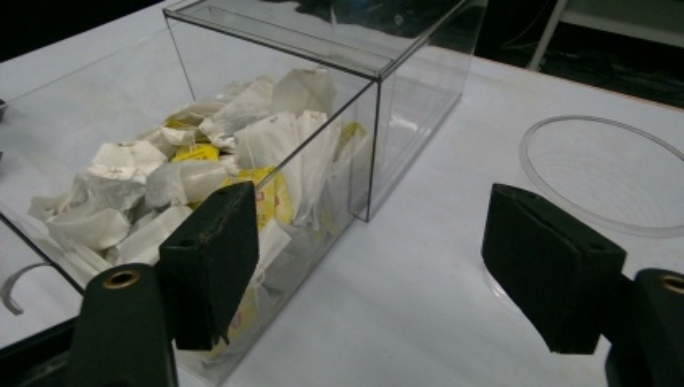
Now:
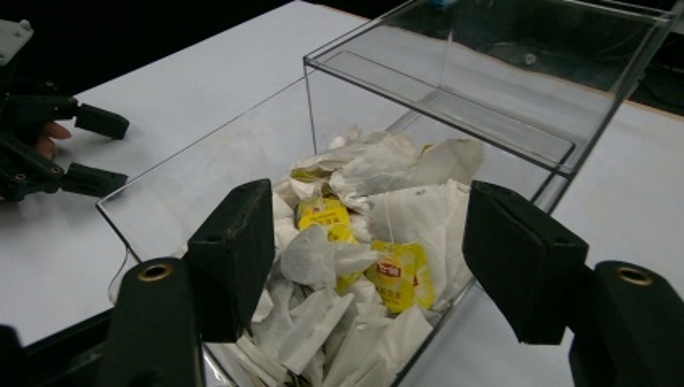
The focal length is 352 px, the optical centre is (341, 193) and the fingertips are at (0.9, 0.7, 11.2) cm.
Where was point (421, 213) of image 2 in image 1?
[277, 139]
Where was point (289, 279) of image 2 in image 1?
[150, 206]
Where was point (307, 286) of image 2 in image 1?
[165, 207]
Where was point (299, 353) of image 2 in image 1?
[144, 256]
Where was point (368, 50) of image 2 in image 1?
[236, 7]
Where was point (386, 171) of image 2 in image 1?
[252, 112]
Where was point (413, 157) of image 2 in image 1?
[272, 94]
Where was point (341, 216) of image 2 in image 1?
[209, 154]
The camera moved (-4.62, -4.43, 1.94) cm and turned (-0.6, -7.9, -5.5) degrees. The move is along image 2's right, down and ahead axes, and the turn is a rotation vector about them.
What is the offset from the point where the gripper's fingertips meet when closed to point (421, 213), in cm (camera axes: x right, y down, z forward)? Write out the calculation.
Same point in image 1: (277, 139)
Lens distortion: small
Without the rotation = (277, 139) rotated by (0.6, 7.9, 5.5) degrees = (332, 133)
Shift in x = 332 - 421 = -89 px
Pixels from centre = 332 - 341 = -9 px
Depth = (focal length × move right - pixels from centre × move ahead) / shift = (352 × (-4.62) - (-9) × 1.94) / (-89) = (-1626.24 - (-17.46)) / (-89) = -1608.78 / (-89) = 18.1 cm
Right of the camera = (x - centre x) × depth / focal length = (421 - 341) × 18.1 / 352 = 4.1 cm
Down from the camera = (y - centre y) × depth / focal length = (213 - 193) × 18.1 / 352 = 1.0 cm
Offset = (right, down, depth) - fingertips = (4.1, 1.0, 18.1) - (0.9, 0.7, 11.2) = (3.2, 0.3, 6.9) cm
Would closing now pinch that exact spot? no
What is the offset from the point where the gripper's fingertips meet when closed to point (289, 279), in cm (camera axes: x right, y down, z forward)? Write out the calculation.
Same point in image 1: (150, 206)
Lens distortion: small
Without the rotation = (150, 206) rotated by (0.6, 7.9, 5.5) degrees = (209, 187)
Shift in y = 187 - 279 = -92 px
Pixels from centre = 187 - 193 = -6 px
Depth = (focal length × move down - pixels from centre × move ahead) / shift = (352 × (-4.43) - (-6) × 1.94) / (-92) = (-1559.36 - (-11.64)) / (-92) = -1547.72 / (-92) = 16.8 cm
Right of the camera = (x - centre x) × depth / focal length = (289 - 341) × 16.8 / 352 = -2.5 cm
Down from the camera = (y - centre y) × depth / focal length = (279 - 193) × 16.8 / 352 = 4.1 cm
Offset = (right, down, depth) - fingertips = (-2.5, 4.1, 16.8) - (0.9, 0.7, 11.2) = (-3.4, 3.4, 5.6) cm
Would closing now pinch that exact spot? no
